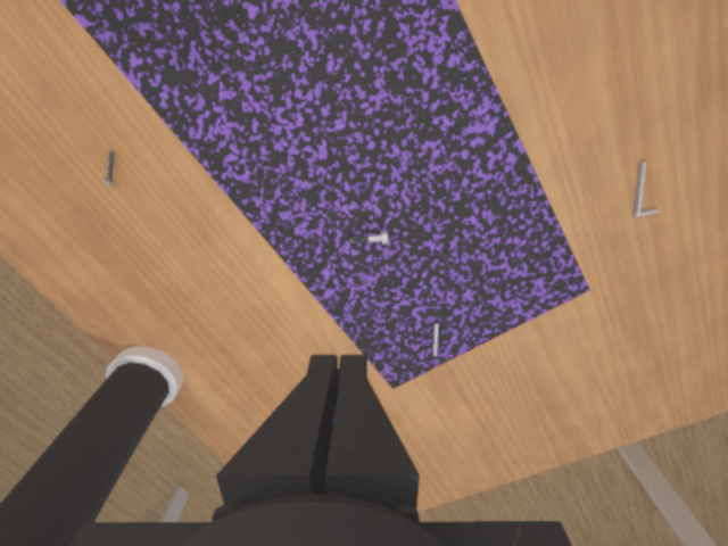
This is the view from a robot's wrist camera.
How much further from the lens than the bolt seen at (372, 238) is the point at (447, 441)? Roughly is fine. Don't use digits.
Six inches.

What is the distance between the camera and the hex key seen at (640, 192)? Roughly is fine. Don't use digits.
Fifteen inches.

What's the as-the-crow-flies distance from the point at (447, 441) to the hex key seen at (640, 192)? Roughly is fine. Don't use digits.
Sixteen inches.

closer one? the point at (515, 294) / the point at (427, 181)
The point at (427, 181).

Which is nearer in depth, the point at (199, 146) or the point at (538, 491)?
The point at (199, 146).

